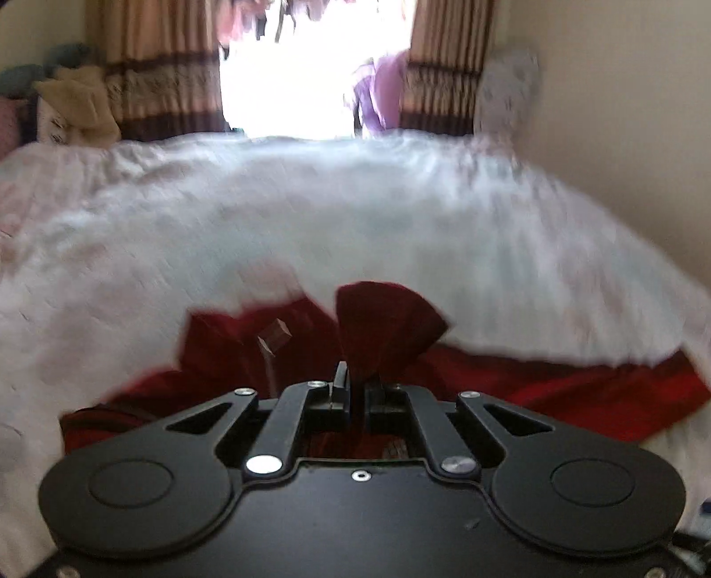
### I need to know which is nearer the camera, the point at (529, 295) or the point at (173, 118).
Pretty sure it's the point at (529, 295).

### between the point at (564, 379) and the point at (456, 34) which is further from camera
It's the point at (456, 34).

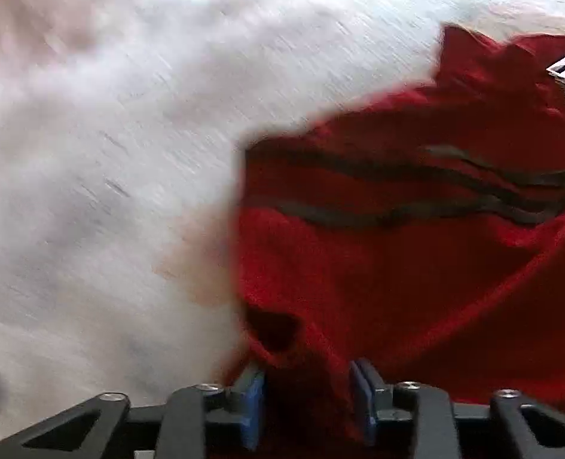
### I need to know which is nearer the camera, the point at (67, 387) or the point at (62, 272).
Pretty sure it's the point at (67, 387).

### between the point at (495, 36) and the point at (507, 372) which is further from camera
It's the point at (495, 36).

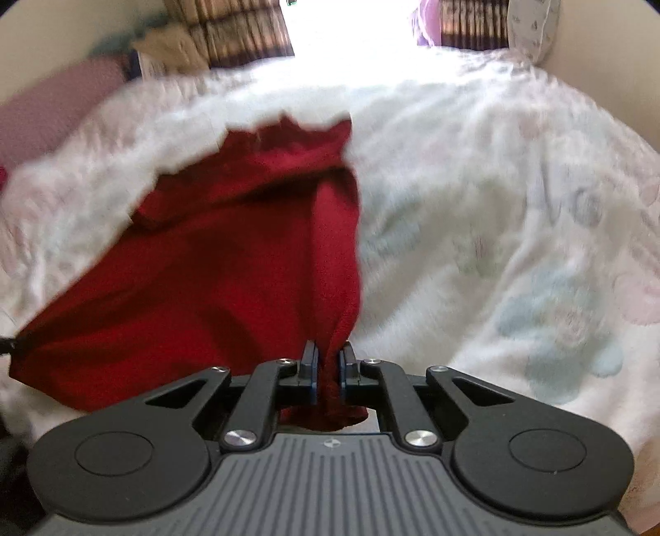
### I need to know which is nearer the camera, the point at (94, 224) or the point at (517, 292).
Pretty sure it's the point at (517, 292).

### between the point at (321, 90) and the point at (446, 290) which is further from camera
It's the point at (321, 90).

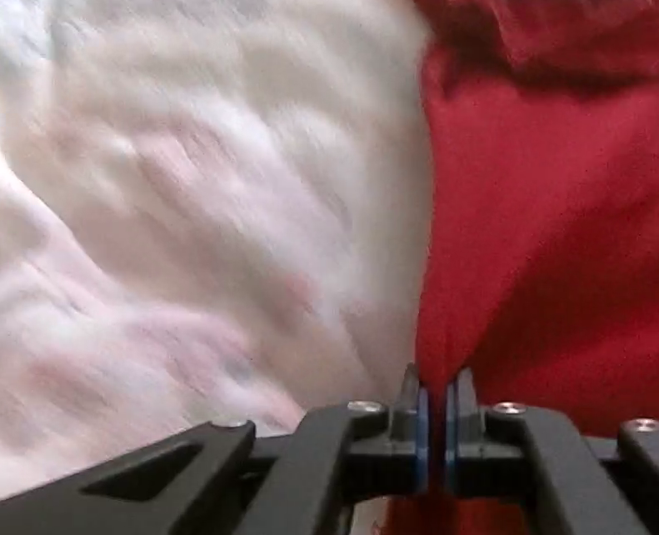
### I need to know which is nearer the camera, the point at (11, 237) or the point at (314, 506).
Pretty sure it's the point at (314, 506).

